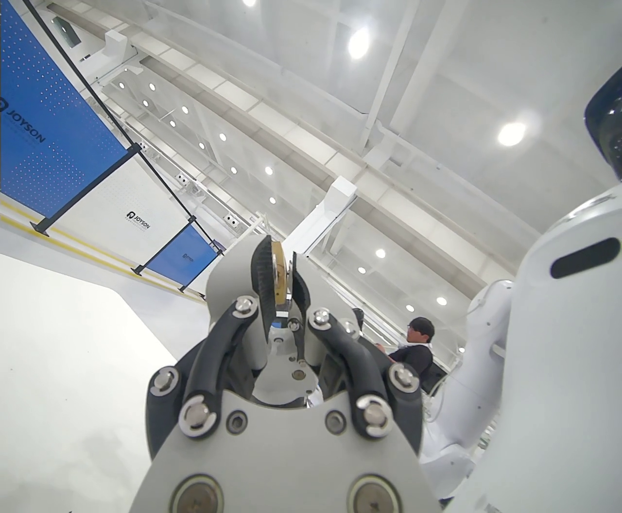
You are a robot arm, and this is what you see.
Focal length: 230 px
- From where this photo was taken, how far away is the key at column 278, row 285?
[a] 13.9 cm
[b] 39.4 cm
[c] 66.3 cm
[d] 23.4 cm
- [a] 13.9 cm
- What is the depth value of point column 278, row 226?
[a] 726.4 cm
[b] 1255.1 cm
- [a] 726.4 cm
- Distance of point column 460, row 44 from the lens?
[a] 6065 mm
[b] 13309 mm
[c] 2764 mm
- [c] 2764 mm
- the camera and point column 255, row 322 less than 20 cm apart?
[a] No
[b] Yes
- [b] Yes
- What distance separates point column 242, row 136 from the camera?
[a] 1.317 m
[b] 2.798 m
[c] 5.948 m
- [c] 5.948 m
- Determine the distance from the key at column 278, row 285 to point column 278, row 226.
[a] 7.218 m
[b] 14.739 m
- [a] 7.218 m
